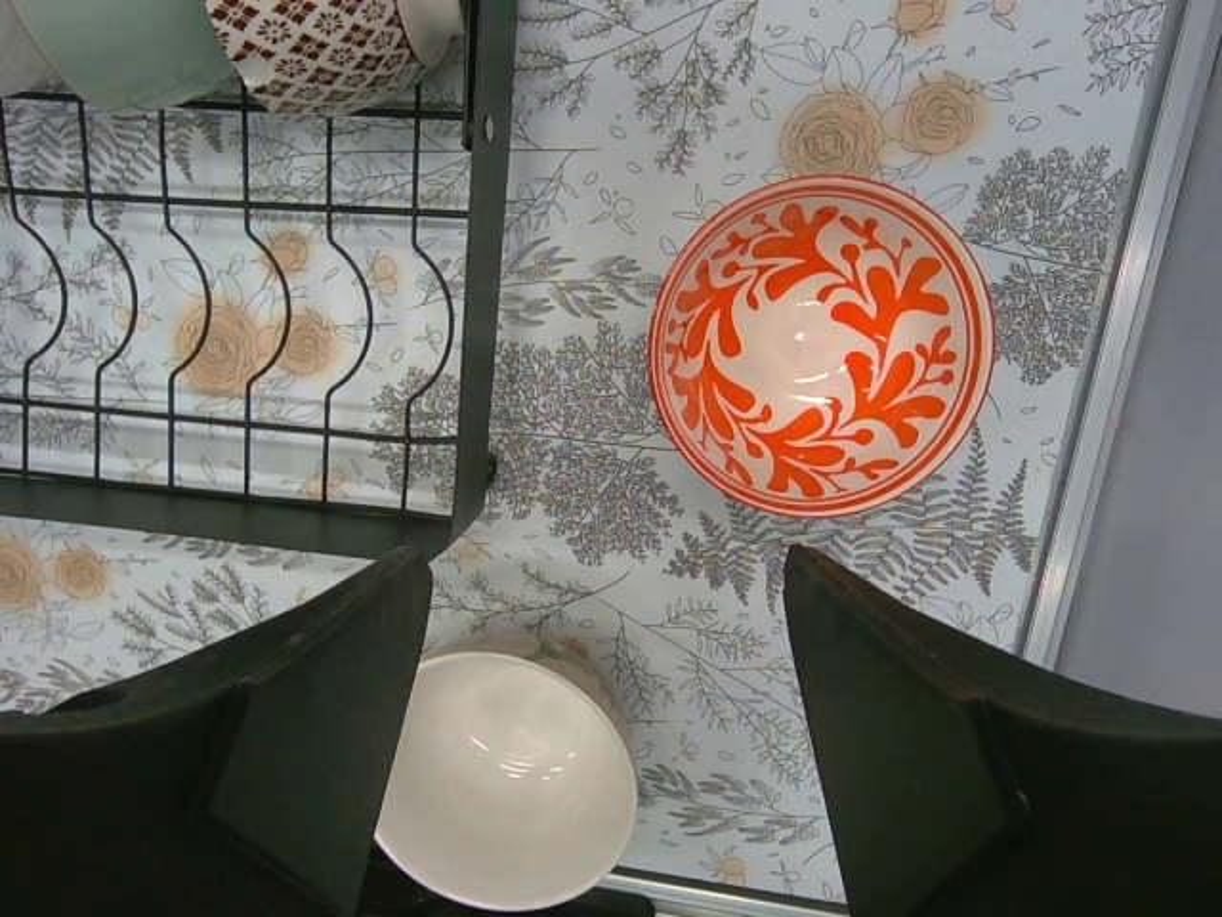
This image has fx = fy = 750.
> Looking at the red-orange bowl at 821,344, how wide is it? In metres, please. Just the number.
0.114
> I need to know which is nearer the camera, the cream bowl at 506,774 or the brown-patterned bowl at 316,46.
brown-patterned bowl
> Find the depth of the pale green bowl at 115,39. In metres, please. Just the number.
0.221
